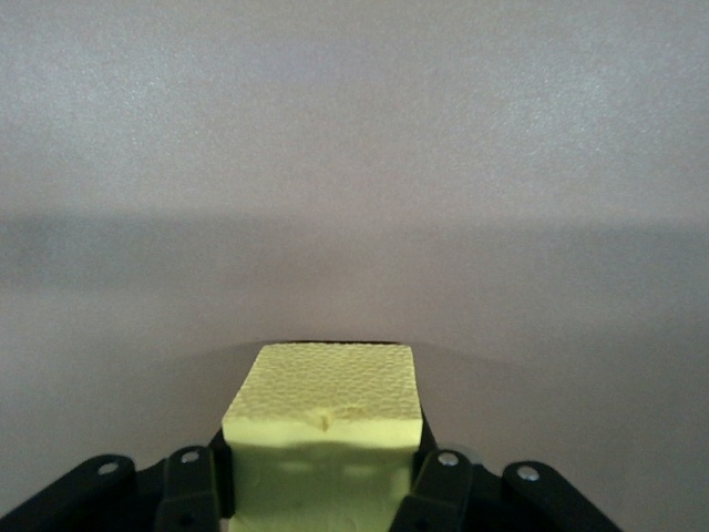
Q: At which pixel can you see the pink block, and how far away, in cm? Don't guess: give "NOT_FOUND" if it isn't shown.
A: NOT_FOUND
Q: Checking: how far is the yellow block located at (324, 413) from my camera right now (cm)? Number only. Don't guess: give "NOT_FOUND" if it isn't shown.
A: 12.3
